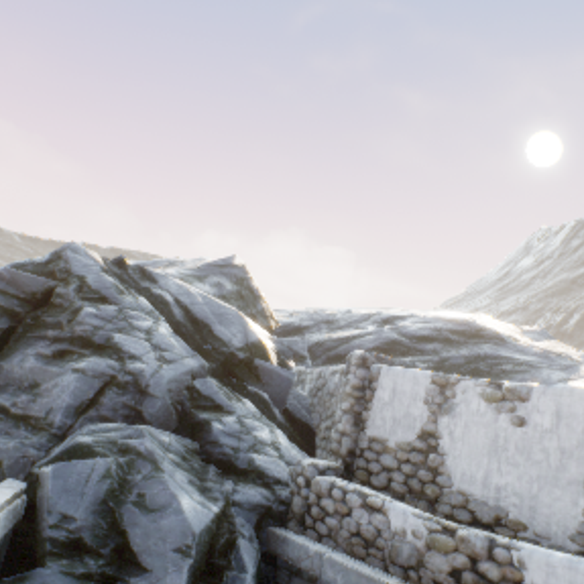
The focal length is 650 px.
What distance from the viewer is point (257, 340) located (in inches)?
579

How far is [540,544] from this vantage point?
816 centimetres

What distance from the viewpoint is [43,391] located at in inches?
480

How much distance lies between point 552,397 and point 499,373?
14059mm

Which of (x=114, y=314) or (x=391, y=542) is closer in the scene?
(x=391, y=542)

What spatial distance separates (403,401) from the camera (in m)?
10.8

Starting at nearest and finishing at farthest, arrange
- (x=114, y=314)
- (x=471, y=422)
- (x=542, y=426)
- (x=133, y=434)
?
(x=542, y=426)
(x=471, y=422)
(x=133, y=434)
(x=114, y=314)

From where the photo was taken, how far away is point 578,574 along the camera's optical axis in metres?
6.71

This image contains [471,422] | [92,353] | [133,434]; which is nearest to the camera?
[471,422]

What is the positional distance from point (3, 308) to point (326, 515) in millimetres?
7966

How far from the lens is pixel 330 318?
2558 cm

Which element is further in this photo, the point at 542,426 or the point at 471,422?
the point at 471,422

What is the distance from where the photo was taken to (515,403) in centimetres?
901

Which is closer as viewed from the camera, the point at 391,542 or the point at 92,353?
the point at 391,542

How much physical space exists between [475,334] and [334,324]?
210 inches

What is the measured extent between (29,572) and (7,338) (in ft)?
19.3

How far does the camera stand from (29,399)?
12.3m

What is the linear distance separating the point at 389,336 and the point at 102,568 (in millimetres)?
13972

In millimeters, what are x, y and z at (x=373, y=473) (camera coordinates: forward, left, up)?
(10983, -1433, -3153)

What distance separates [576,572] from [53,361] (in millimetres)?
9681

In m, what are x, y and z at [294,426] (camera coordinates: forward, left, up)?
(13.69, -0.10, -2.89)

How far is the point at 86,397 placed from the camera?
11673mm

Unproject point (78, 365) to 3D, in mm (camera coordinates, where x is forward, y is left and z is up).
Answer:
(11987, 3736, -1363)
